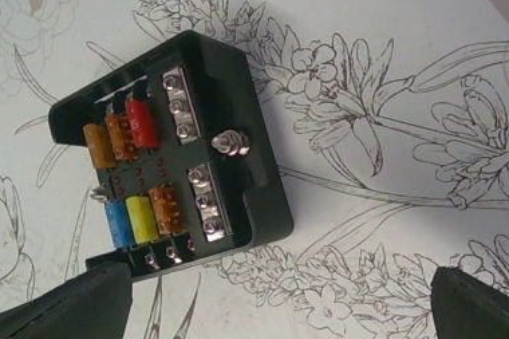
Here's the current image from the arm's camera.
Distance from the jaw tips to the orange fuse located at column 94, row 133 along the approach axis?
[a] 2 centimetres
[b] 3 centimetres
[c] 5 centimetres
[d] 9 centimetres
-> d
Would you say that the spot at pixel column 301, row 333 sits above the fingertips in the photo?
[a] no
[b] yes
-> a
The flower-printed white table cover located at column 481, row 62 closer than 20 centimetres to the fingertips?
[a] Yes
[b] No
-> a
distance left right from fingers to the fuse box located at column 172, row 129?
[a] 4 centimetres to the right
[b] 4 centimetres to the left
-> b
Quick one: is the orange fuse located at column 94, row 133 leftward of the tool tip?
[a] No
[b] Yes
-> b
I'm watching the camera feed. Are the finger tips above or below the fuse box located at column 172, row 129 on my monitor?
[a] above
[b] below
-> b
